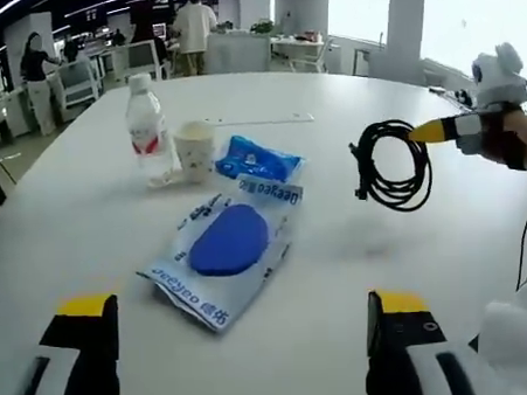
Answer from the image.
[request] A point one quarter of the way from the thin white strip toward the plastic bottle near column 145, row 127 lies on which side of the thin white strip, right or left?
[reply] left
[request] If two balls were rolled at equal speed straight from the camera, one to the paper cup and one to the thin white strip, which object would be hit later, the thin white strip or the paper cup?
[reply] the thin white strip
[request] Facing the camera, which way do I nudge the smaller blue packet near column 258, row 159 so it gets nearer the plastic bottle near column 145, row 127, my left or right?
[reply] right
